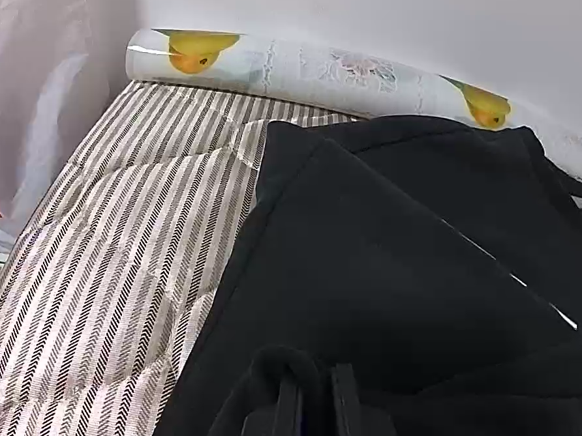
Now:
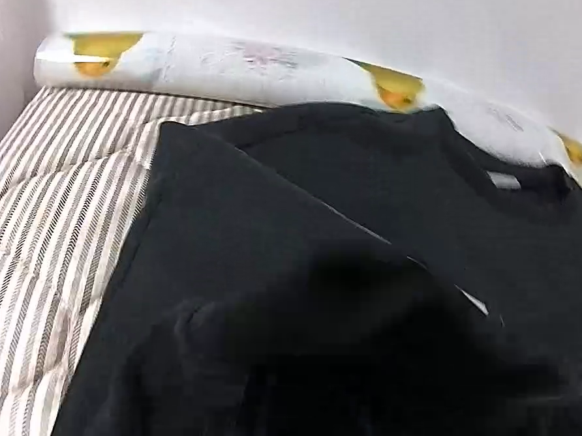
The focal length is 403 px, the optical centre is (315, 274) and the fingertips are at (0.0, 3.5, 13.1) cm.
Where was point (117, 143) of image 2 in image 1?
[218, 140]
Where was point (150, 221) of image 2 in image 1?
[269, 218]
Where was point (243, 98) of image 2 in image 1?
[340, 106]
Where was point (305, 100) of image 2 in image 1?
[403, 113]
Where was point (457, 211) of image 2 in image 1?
[546, 230]
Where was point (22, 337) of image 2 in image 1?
[120, 327]
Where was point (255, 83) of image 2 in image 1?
[354, 93]
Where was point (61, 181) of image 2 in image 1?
[160, 172]
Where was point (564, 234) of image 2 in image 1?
out of view
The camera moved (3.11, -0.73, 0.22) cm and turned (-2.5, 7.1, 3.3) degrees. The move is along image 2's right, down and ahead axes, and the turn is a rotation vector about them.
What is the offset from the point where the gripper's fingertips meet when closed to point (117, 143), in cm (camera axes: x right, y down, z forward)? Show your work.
Same point in image 1: (218, 140)
Lens distortion: too large to triangulate
Depth ~ 23.0 cm
Right of the camera ~ -12.9 cm
Down from the camera ~ -8.5 cm
Offset = (right, down, depth) - fingertips = (-12.9, -8.5, 23.0) - (0.0, 3.5, 13.1) = (-12.9, -12.0, 9.9) cm
Between the fingers? no
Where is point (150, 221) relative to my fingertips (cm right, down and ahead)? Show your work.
Same point in image 1: (269, 218)
Lens distortion: too large to triangulate
Depth ~ 16.9 cm
Right of the camera ~ -7.4 cm
Down from the camera ~ -2.4 cm
Offset = (right, down, depth) - fingertips = (-7.4, -2.4, 16.9) - (0.0, 3.5, 13.1) = (-7.4, -5.9, 3.8) cm
Between the fingers? no
